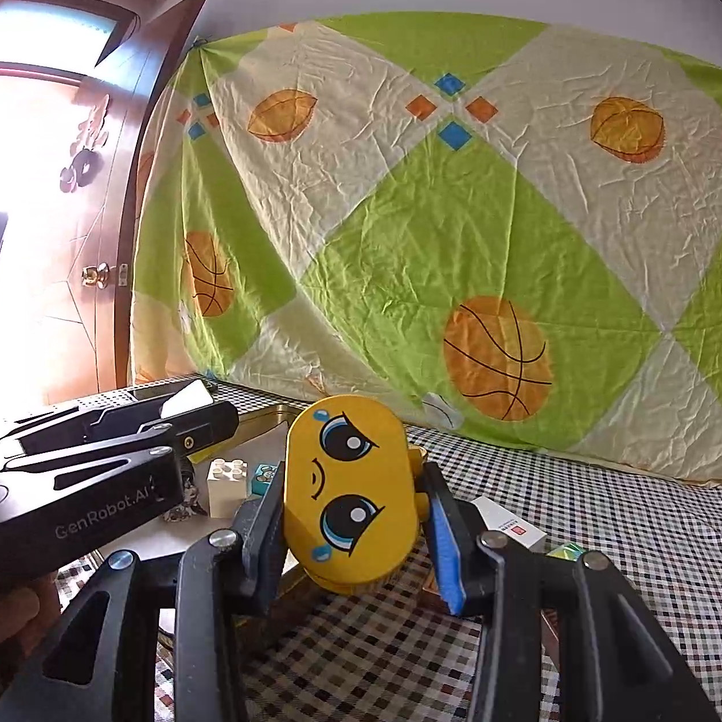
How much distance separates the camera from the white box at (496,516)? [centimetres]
Roughly 26.5 cm.
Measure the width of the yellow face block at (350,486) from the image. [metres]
Roughly 0.037 m.
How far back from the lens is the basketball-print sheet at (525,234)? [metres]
Roughly 0.384 m.
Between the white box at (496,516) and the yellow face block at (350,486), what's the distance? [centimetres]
Roughly 22.3 cm.
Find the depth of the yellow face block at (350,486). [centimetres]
Roughly 9.7 cm.
